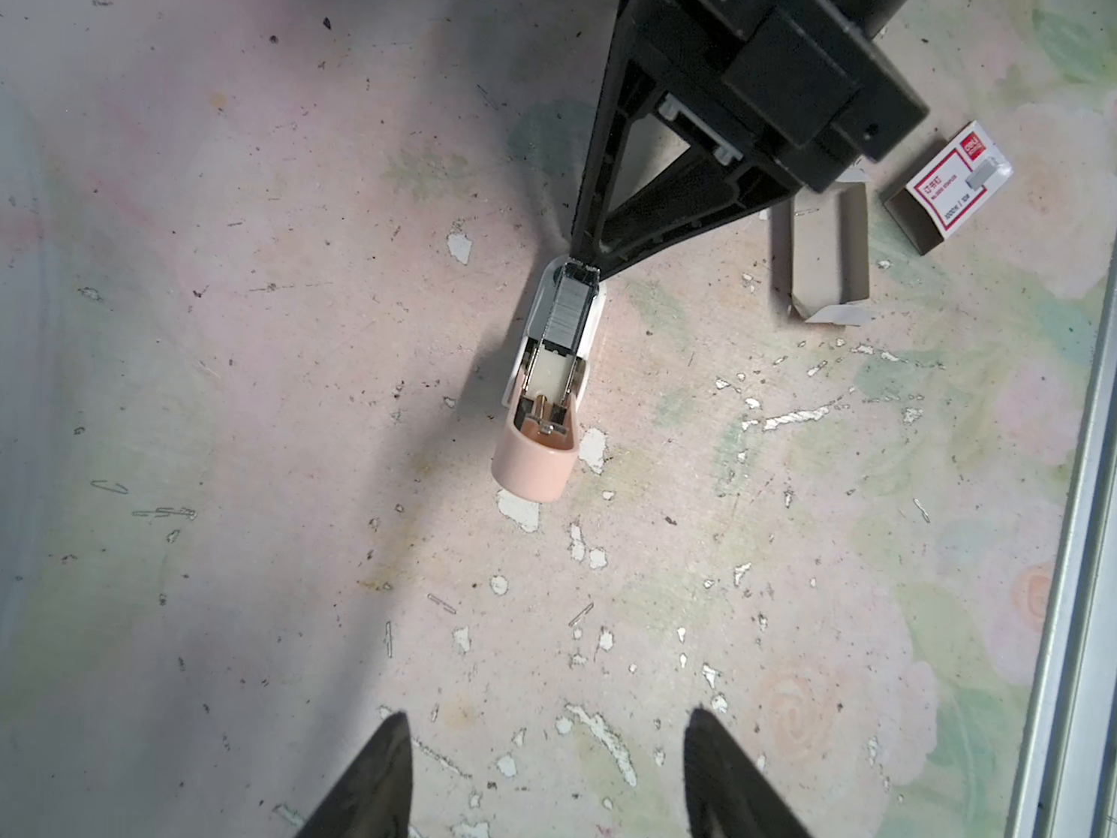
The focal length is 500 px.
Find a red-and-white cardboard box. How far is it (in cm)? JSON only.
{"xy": [962, 177], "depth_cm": 23.2}
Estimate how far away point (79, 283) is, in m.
0.185
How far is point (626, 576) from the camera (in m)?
0.208
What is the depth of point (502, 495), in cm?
20.2
